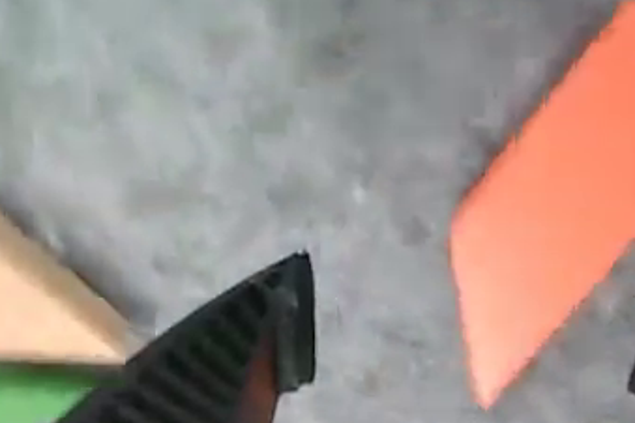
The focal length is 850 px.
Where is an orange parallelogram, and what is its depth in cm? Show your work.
Location: (557, 201)
Edge pixels: (498, 151), (623, 253)
Size in pixels = √((623 - 498)² + (253 - 151)²) = 161 px
Real size ≈ 2.8 cm
Depth = focal length · real size / size in pixels = 850 · 2.8 / 161 = 14.8 cm
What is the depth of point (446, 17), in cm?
14.4
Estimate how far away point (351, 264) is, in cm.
16.0
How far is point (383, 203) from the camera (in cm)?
15.5
